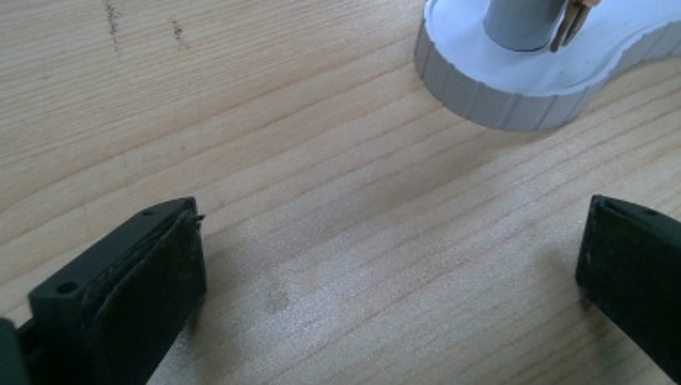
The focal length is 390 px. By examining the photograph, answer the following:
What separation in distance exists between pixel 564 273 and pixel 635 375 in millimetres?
25

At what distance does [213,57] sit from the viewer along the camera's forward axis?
0.130 metres

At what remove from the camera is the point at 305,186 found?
108mm

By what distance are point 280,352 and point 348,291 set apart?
0.021 meters

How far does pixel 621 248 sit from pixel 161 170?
0.369ft

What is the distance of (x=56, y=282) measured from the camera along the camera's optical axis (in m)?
0.057

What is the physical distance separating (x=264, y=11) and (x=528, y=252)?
118mm

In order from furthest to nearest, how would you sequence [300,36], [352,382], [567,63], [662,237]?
[300,36] → [567,63] → [352,382] → [662,237]

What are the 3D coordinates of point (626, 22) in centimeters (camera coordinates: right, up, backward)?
(8.8, 5.2, -11.6)

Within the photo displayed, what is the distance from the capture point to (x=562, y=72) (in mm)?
108

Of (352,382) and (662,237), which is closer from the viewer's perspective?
(662,237)

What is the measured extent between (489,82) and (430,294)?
2.32 inches

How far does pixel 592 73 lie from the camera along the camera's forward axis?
10.7 centimetres

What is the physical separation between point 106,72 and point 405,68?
0.099m

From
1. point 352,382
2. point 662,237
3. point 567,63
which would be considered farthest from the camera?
point 567,63

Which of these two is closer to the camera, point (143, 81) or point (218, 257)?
point (218, 257)

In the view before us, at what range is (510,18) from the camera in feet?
0.348

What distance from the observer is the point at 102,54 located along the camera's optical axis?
13.2 cm

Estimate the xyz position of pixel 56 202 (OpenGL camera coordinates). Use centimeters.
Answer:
(-7.9, -0.3, -10.8)

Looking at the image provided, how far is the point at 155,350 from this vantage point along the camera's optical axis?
0.234ft

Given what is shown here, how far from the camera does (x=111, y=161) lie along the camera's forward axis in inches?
4.45

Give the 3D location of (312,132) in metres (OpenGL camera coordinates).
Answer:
(-0.008, 0.018, -0.116)
